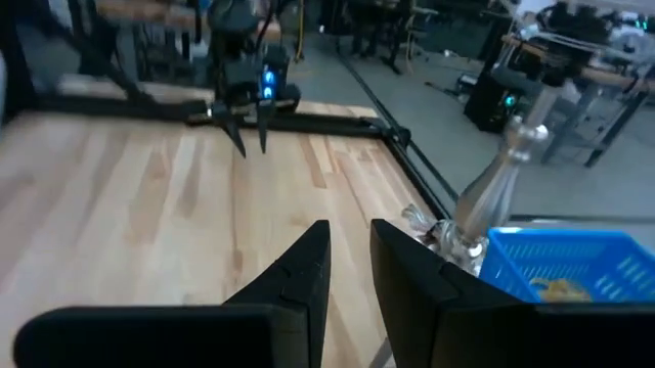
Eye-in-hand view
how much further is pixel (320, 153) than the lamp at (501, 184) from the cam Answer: 33.5 centimeters.
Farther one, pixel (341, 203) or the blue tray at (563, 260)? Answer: Pixel (341, 203).
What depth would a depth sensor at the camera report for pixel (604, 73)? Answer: 262.3 centimeters.
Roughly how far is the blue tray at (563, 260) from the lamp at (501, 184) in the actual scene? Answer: 9.6 centimeters.
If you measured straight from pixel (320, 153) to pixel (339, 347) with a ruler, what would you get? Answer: 41.3 centimeters.
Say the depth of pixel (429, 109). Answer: 349.4 centimeters.
